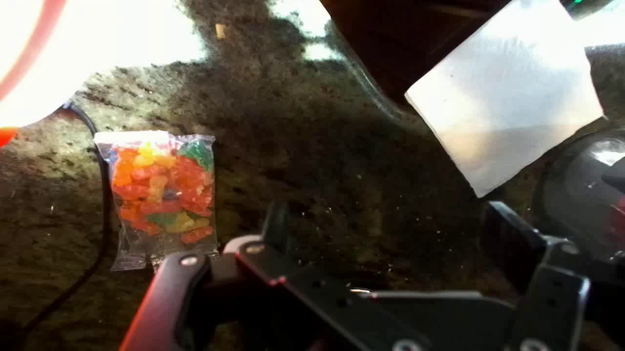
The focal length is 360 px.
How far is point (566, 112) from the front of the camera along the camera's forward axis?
364 millimetres

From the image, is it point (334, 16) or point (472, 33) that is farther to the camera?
point (472, 33)

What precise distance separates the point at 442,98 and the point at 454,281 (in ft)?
0.838

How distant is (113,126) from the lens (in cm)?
28.5

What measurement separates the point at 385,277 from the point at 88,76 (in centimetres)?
36.2

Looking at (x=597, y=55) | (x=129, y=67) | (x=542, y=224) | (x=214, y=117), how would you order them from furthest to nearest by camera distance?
(x=542, y=224)
(x=597, y=55)
(x=214, y=117)
(x=129, y=67)

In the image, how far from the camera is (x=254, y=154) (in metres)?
0.321

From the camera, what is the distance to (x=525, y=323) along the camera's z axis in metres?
0.075

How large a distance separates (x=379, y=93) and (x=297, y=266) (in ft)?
0.808

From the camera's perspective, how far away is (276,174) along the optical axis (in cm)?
33.6

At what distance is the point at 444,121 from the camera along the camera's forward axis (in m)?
0.342

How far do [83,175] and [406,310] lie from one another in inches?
11.96

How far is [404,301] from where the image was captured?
94 millimetres

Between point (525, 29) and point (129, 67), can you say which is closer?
point (129, 67)

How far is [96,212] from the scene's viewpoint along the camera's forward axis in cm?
31.9

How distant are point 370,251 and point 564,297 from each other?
0.328m

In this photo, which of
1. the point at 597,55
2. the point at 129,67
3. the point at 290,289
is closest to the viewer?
the point at 290,289

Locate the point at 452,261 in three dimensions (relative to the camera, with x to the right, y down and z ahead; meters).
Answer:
(0.170, 0.105, 0.444)

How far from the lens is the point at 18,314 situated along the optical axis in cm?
35.5

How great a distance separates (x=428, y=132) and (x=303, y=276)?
0.285m

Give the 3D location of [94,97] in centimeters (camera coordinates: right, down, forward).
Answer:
(-16.7, -6.1, 27.2)

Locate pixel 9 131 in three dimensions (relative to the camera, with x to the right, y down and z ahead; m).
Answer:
(-0.163, -0.024, 0.191)
